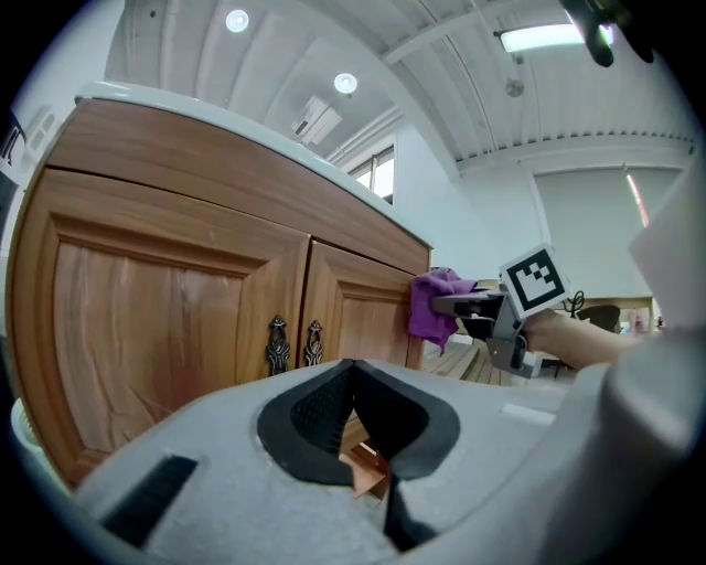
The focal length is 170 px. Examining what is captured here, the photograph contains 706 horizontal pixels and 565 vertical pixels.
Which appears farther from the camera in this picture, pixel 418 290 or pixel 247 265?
pixel 418 290

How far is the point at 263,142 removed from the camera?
12.1 cm

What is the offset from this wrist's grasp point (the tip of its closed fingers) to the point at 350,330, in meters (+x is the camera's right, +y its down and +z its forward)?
(-0.012, 0.010, 0.090)

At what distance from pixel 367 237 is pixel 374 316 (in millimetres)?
109

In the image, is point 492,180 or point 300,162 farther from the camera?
point 492,180

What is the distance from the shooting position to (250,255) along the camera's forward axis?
4.79 inches

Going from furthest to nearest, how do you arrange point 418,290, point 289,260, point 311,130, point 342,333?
1. point 311,130
2. point 418,290
3. point 342,333
4. point 289,260

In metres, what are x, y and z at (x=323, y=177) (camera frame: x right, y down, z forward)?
(-0.033, -0.115, 0.169)

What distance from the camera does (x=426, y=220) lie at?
253.8 centimetres

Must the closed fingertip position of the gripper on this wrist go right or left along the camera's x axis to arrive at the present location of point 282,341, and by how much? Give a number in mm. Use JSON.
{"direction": "left", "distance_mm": 69}

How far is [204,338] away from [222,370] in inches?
1.19

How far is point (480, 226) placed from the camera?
6.354ft

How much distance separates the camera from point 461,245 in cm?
210.3

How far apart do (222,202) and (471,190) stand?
3009 millimetres

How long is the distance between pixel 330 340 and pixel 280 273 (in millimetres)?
89

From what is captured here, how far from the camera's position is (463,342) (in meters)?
1.743

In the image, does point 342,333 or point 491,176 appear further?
point 491,176

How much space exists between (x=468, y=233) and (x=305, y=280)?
2.613 metres

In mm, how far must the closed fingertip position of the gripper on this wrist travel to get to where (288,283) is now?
89

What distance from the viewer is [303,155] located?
0.151 m

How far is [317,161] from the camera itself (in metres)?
0.162

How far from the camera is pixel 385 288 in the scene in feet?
0.793

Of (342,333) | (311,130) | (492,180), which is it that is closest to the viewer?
(342,333)

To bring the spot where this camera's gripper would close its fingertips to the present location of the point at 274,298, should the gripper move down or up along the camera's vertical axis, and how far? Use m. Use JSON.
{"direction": "up", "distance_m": 0.037}

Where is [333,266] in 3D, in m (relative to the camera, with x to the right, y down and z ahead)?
(-0.021, -0.014, 0.179)

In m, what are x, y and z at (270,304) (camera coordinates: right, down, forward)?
(-0.070, 0.021, 0.132)

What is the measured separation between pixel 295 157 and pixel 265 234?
0.296 ft
